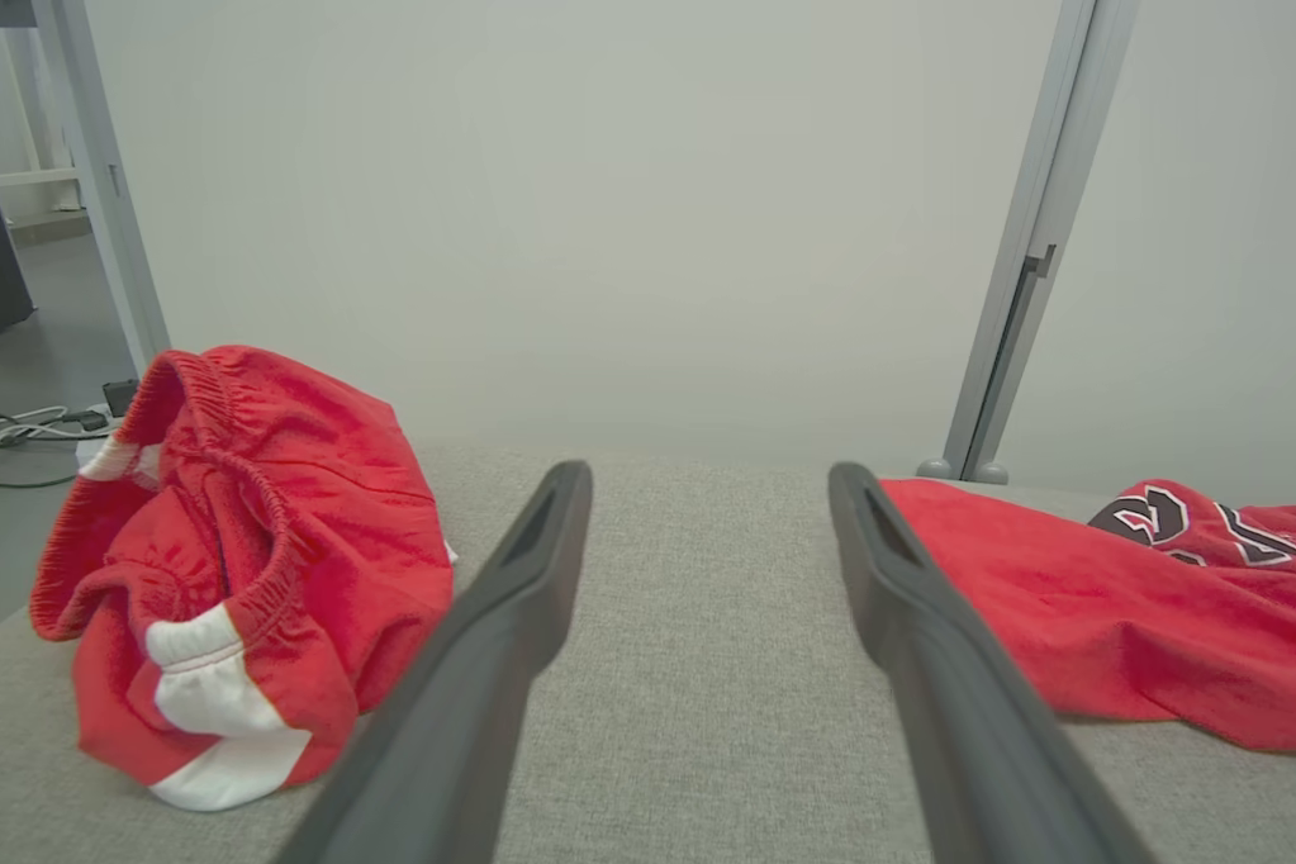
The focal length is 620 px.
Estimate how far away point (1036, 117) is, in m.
0.591
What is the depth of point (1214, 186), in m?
0.604
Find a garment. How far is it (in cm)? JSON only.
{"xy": [219, 641], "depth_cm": 18.2}
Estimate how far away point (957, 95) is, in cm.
58.7
